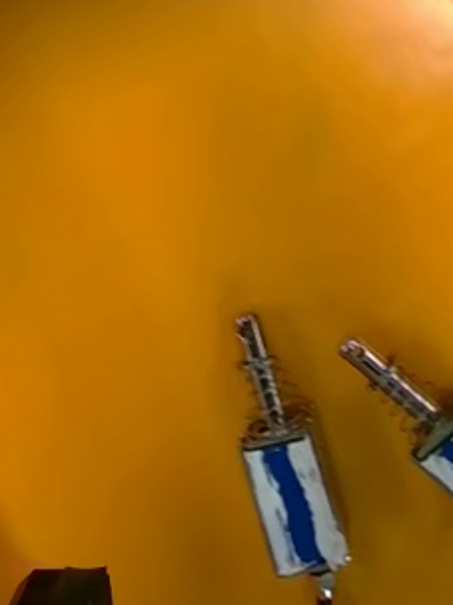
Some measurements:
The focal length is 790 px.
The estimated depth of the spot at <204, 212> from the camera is 15.8 cm.
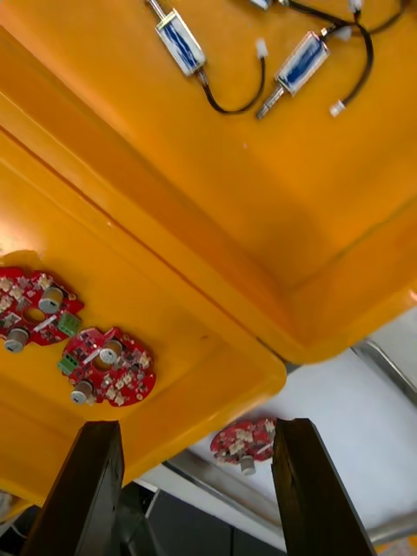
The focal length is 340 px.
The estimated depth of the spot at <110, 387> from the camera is 33.1 cm.
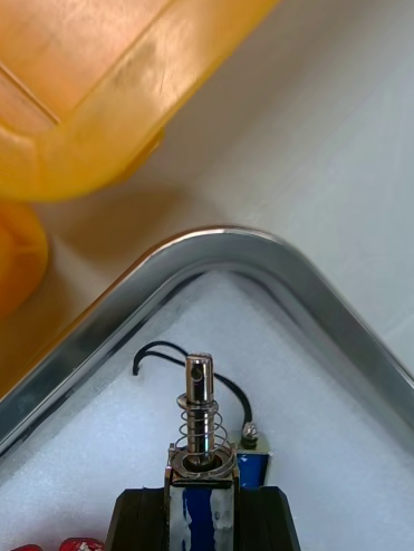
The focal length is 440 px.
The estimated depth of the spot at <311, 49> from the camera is 16.2 cm.
